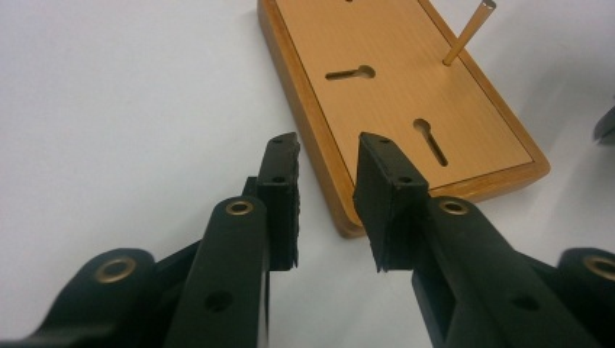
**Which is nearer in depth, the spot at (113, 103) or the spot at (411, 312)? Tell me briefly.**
The spot at (411, 312), by the look of it.

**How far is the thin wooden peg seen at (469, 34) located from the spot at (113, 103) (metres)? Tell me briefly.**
0.206 metres or so.

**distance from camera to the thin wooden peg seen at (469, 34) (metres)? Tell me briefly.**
The depth is 0.185 metres.

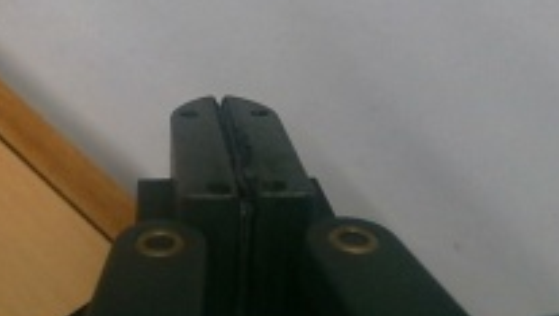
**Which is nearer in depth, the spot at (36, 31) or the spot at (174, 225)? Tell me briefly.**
The spot at (174, 225), by the look of it.

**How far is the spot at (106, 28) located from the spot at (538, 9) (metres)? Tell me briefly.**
0.110 metres or so.

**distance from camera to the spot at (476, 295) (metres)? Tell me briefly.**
The depth is 0.139 metres.

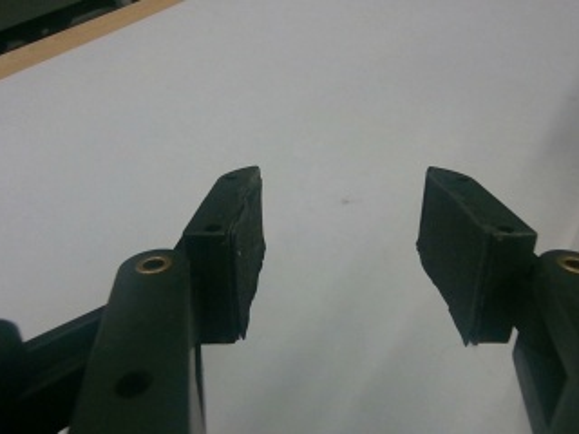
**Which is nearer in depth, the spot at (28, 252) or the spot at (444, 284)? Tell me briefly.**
The spot at (444, 284), by the look of it.

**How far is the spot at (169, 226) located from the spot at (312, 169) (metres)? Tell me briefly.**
0.089 metres or so.

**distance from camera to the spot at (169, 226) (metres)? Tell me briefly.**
The depth is 0.214 metres.

